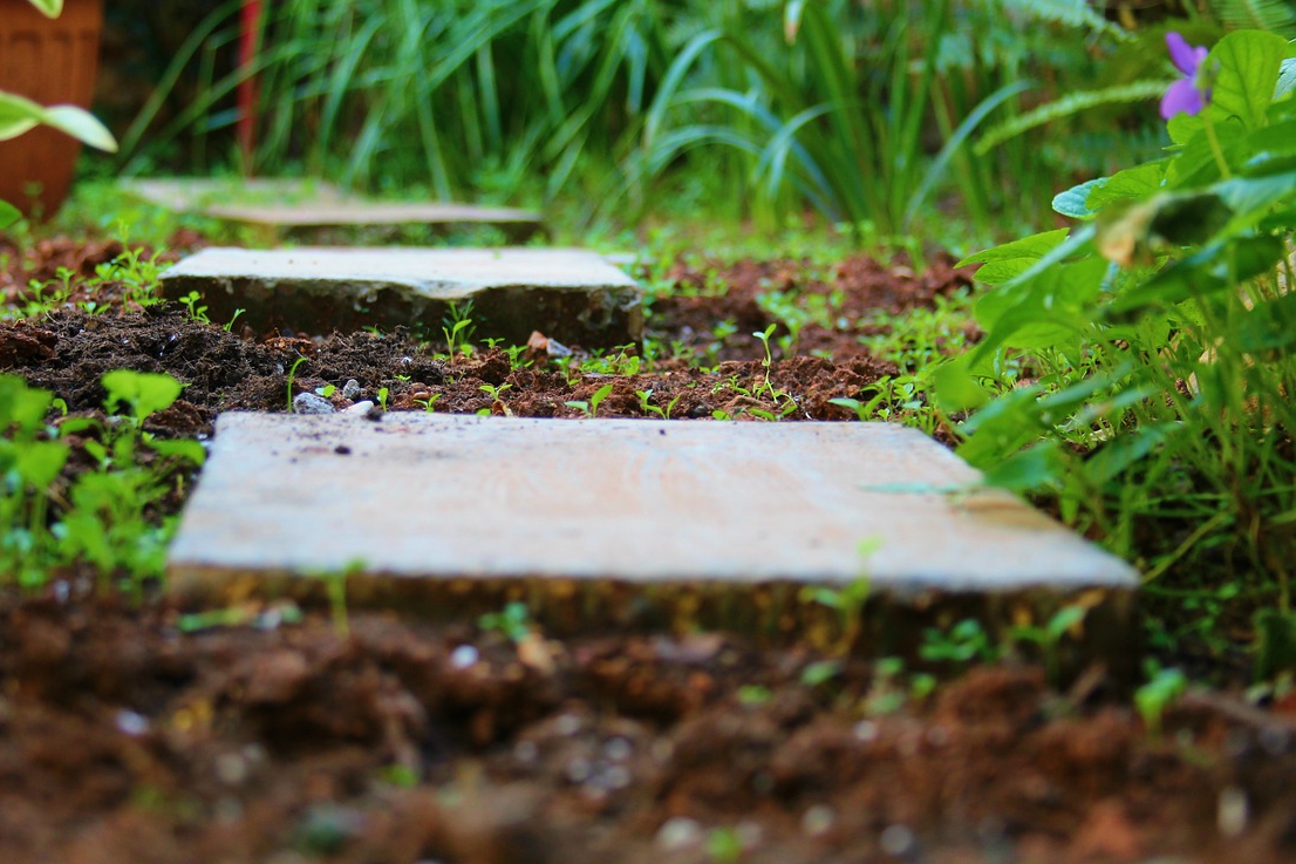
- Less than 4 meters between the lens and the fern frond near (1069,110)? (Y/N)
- Y
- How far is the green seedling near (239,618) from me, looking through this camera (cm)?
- 81.8 centimeters, roughly.
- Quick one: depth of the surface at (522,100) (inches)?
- About 95.5 inches from the camera.
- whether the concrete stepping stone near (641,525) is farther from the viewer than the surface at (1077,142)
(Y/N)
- N
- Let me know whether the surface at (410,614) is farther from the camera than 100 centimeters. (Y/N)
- N
